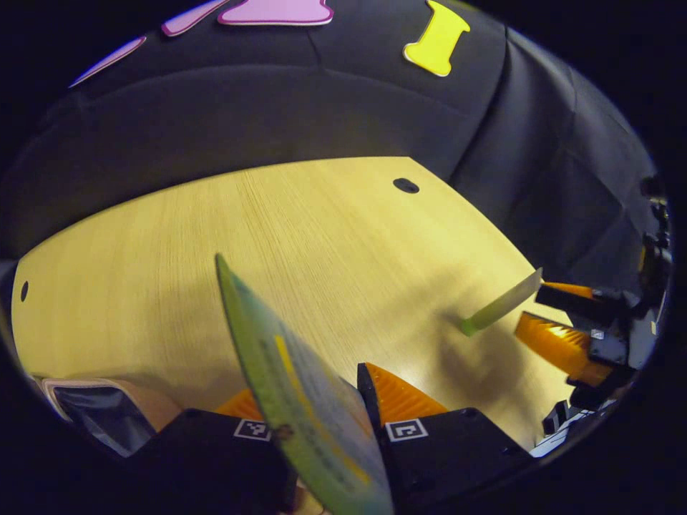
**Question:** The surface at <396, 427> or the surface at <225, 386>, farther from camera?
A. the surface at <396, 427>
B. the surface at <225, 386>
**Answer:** B. the surface at <225, 386>

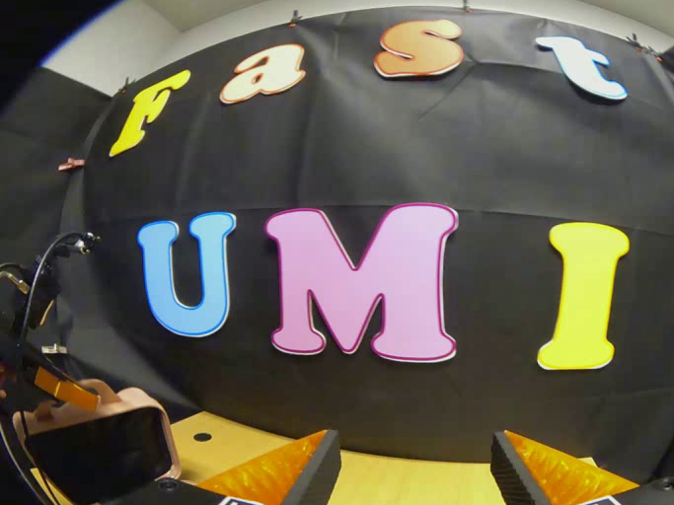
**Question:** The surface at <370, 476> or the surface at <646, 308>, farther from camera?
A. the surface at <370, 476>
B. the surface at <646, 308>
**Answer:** A. the surface at <370, 476>

